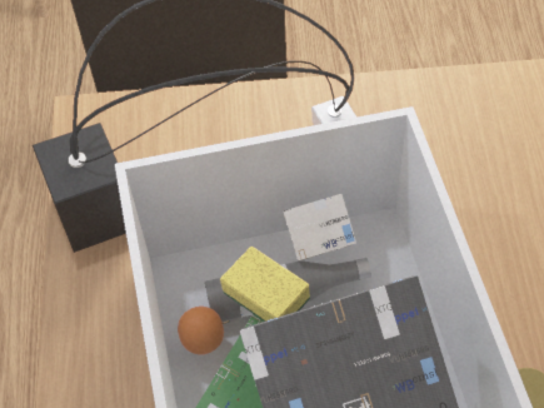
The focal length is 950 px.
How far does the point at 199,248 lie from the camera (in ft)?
4.658

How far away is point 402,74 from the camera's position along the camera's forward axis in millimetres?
1608

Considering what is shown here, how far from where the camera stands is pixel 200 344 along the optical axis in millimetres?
1255

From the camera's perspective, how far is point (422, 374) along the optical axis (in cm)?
104.6

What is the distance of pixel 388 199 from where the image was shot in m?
1.426

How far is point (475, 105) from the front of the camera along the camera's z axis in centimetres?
156.3

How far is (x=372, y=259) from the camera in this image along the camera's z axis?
4.581 feet

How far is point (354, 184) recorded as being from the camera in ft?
4.511

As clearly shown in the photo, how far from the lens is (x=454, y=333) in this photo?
124.9 cm
